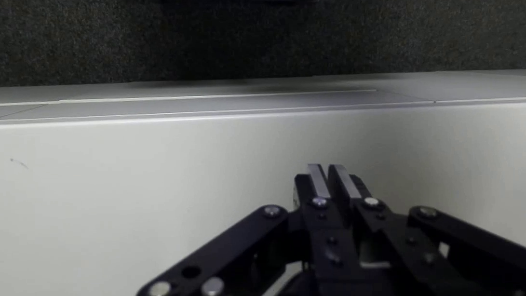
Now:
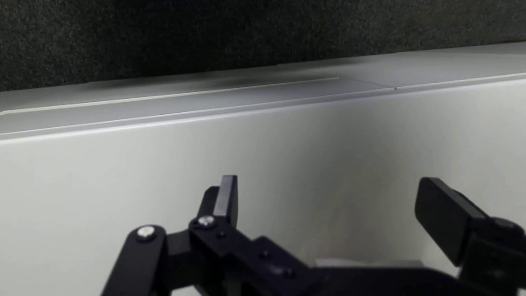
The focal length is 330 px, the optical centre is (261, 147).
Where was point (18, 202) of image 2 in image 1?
[71, 180]
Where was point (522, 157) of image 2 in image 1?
out of view
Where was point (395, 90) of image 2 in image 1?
[435, 102]
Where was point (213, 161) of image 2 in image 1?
[250, 157]
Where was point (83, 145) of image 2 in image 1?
[133, 133]
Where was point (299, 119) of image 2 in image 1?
[336, 124]
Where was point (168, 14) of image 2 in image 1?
[212, 22]
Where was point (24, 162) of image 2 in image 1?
[80, 144]
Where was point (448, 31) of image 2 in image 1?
[491, 53]
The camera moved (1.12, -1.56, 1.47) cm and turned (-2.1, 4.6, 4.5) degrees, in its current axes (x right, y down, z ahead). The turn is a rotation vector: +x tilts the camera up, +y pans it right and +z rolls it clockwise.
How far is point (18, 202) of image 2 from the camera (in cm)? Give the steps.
Match in image 1: (71, 180)
Lens distortion: small
With the camera's turn undone = (71, 180) rotated by (2.1, -4.6, -4.5) degrees = (38, 186)
Parallax in x = 38 - 18 = 20 px
Pixels from centre = 38 - 261 = -223 px
Depth = (focal length * move right - pixels from centre * move ahead) / parallax = (330 * 1.12 - (-223) * 1.47) / 20 = (369.6 - (-327.81)) / 20 = 697.41 / 20 = 34.9 cm
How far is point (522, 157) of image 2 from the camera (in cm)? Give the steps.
Match in image 1: out of view, so can't triangulate
Estimated depth ~ 46.9 cm
